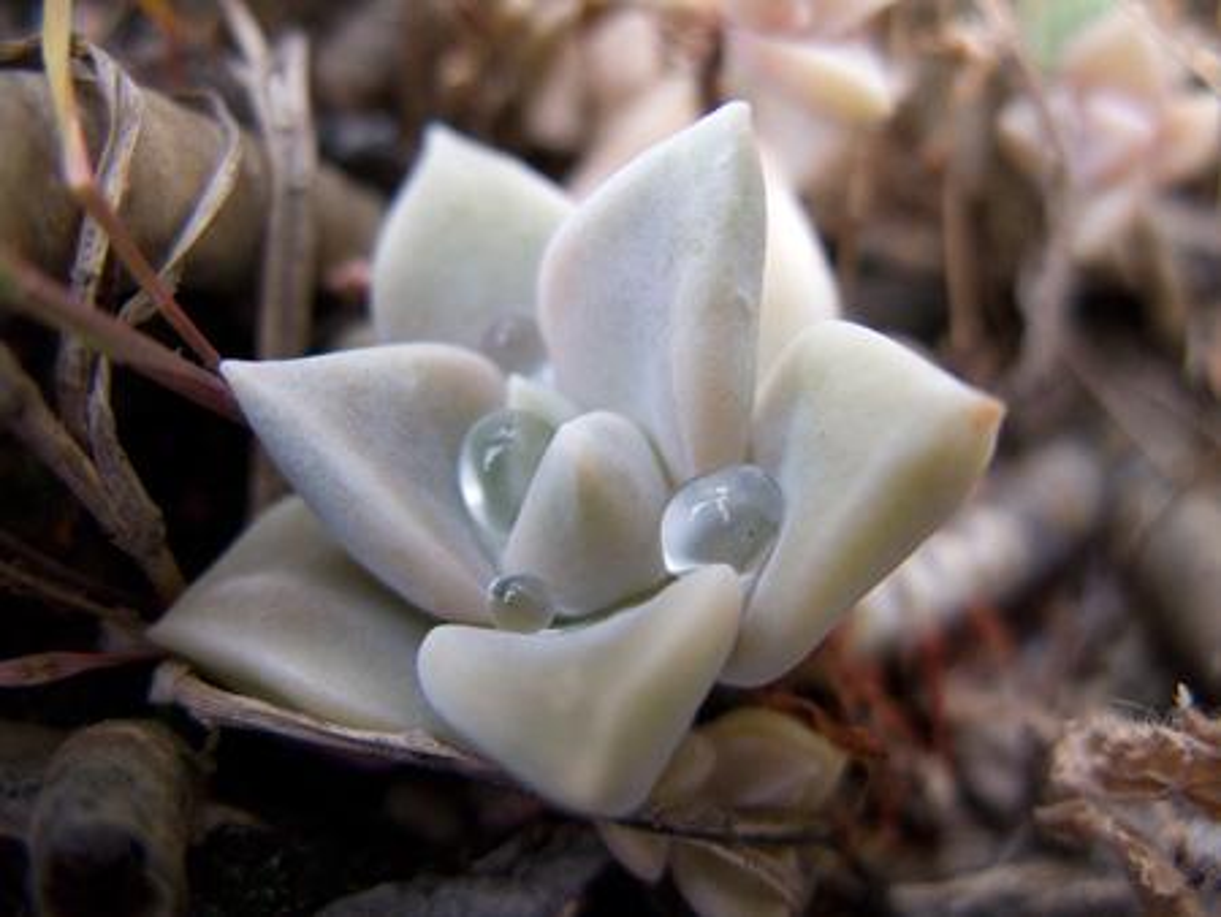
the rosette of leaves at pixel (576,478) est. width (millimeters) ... 42
